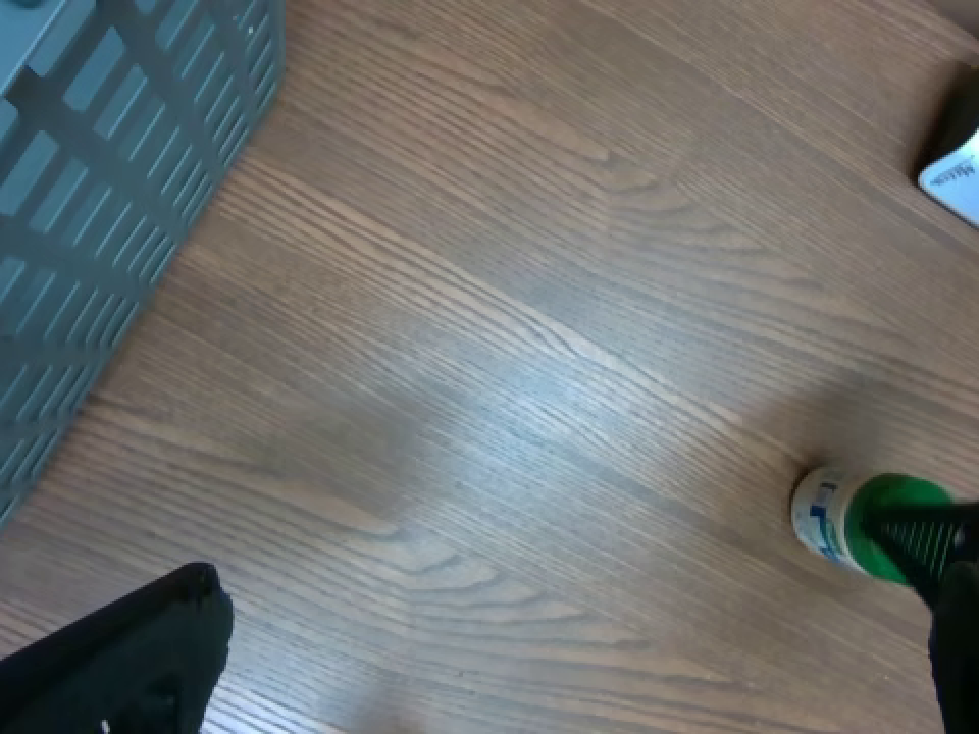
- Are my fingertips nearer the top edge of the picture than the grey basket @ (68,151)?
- No.
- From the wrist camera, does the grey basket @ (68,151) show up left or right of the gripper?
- Left.
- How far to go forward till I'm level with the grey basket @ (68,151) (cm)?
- 13.7 centimeters.
